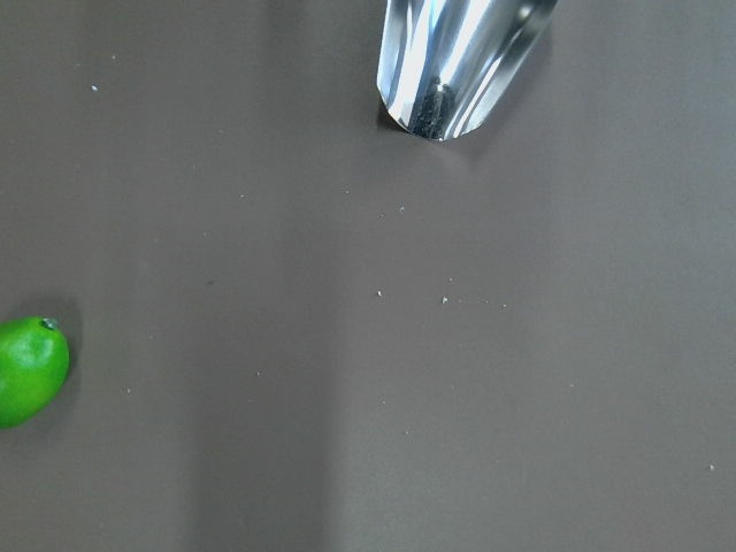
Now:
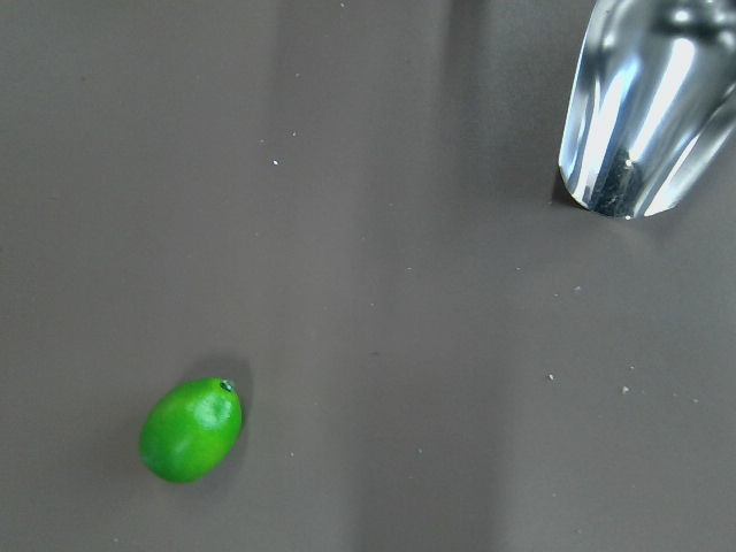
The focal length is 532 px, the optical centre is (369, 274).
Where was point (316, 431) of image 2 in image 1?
[153, 365]
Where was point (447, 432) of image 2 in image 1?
[285, 354]
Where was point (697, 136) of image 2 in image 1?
[499, 59]
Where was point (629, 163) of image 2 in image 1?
[441, 88]
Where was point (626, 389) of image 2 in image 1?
[445, 299]
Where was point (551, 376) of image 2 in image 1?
[379, 293]
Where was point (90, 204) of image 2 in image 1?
out of view
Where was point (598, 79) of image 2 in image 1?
[410, 7]
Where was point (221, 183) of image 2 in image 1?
[34, 110]
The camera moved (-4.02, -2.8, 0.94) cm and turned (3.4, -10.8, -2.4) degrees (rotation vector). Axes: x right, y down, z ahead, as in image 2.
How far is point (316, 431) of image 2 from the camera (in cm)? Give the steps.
In image 1: (153, 365)
Lens distortion: small
Corrected for the turn = (153, 365) rotated by (-3.4, 10.8, 2.4) degrees = (257, 385)
Disparity in x = 257 - 316 = -59 px
Pixels from centre = 257 - 369 = -112 px
Depth = (focal length × move right - pixels from centre × move ahead) / disparity = (532 × (-4.02) - (-112) × 0.94) / (-59) = (-2138.64 - (-105.28)) / (-59) = -2033.36 / (-59) = 34.5 cm
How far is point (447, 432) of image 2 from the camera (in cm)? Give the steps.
In image 1: (285, 354)
Lens distortion: small
Corrected for the turn = (285, 354) rotated by (-3.4, 10.8, 2.4) degrees = (382, 384)
Disparity in x = 382 - 447 = -65 px
Pixels from centre = 382 - 369 = 13 px
Depth = (focal length × move right - pixels from centre × move ahead) / disparity = (532 × (-4.02) - 13 × 0.94) / (-65) = (-2138.64 - 12.22) / (-65) = -2150.86 / (-65) = 33.1 cm
